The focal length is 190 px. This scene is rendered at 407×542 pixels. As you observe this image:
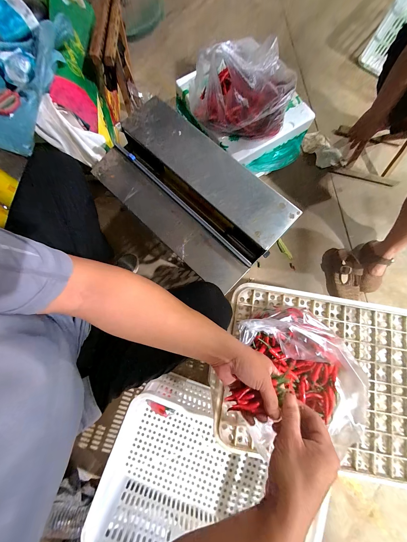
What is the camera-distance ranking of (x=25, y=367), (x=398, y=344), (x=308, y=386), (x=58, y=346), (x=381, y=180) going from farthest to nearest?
(x=381, y=180) > (x=398, y=344) > (x=308, y=386) > (x=58, y=346) > (x=25, y=367)

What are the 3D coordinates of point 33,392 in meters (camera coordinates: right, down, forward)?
(-0.205, 0.146, 0.228)

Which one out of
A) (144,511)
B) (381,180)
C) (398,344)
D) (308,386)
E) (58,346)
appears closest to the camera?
(58,346)

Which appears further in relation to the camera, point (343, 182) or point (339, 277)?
point (343, 182)

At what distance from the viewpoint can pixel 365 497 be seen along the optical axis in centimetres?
68.3

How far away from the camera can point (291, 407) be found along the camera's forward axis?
0.947ft

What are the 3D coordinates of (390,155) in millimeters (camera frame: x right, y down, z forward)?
(930, -575, 941)

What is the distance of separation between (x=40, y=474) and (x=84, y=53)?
1.08 meters

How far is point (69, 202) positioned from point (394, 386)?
1.22m

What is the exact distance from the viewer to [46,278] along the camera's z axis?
0.698 ft

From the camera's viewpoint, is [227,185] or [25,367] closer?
[25,367]

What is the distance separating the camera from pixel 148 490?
0.68m

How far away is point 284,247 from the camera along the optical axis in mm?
871

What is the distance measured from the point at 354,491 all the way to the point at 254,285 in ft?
2.89

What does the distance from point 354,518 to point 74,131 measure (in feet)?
5.35

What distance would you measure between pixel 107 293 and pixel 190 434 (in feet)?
2.56

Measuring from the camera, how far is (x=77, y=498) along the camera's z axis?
63.2cm

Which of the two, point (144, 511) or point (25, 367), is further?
point (144, 511)

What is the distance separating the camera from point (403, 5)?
0.87m

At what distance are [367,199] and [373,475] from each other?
100.3 cm

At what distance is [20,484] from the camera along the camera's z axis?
19.5cm

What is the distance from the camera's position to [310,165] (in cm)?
94.1

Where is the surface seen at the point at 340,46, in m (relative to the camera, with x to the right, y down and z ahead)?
(0.879, -1.447, 1.220)
